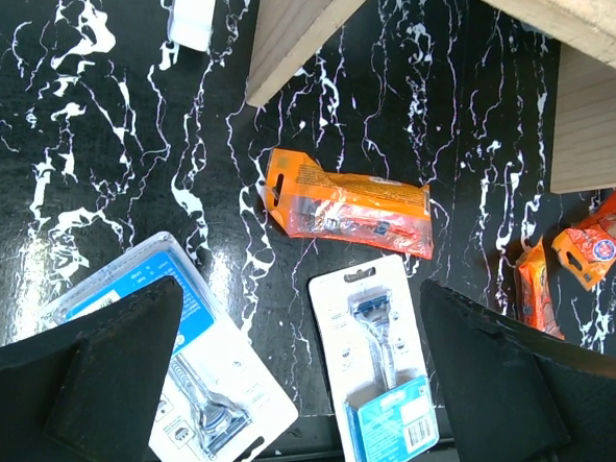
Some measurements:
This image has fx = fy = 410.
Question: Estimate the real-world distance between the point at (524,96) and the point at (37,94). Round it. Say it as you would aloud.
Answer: Fifty centimetres

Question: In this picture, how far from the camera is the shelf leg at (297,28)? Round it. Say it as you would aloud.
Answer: Twenty-four centimetres

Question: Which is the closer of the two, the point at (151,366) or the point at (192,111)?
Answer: The point at (151,366)

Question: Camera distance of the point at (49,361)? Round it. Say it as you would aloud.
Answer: Seven centimetres

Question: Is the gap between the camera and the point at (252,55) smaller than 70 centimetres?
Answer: Yes

